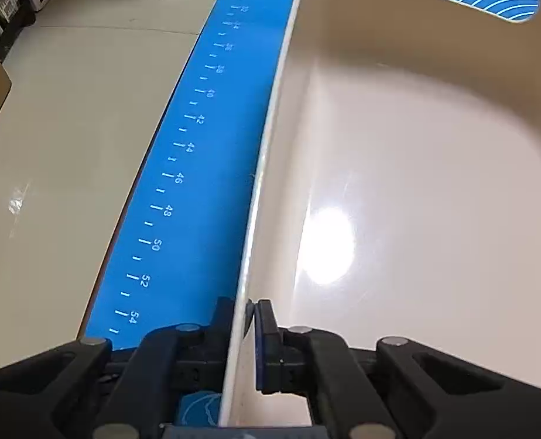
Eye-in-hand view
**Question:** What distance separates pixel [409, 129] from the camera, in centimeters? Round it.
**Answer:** Somewhere near 26 cm.

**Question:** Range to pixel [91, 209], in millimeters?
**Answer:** It's roughly 703 mm from the lens.

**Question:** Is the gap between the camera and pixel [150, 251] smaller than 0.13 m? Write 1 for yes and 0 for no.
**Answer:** 0

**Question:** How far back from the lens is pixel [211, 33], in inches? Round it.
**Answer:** 10 in.

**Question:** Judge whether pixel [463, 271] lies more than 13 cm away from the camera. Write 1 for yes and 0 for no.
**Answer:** 1

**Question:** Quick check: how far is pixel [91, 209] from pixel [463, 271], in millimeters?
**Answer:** Roughly 631 mm in a straight line.

